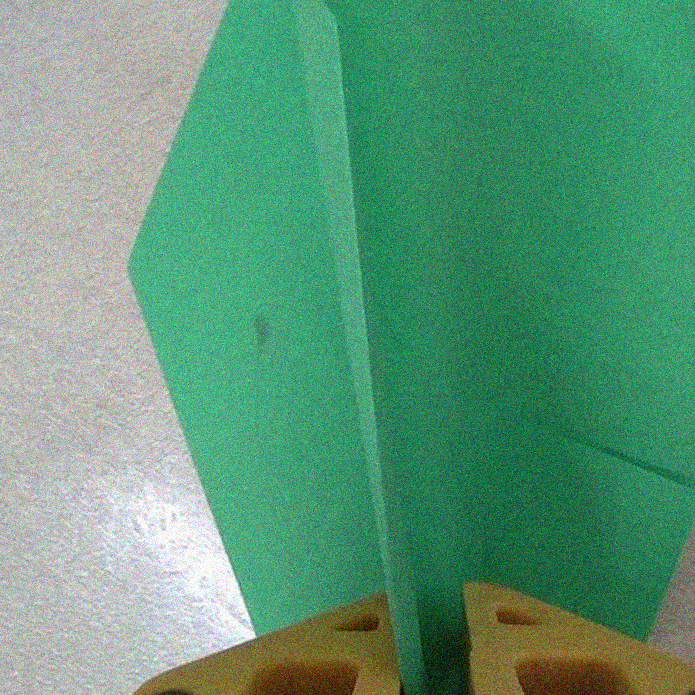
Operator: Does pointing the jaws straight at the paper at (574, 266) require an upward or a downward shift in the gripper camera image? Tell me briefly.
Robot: Up in the wrist-cam view.
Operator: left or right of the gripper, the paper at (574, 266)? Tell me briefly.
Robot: right
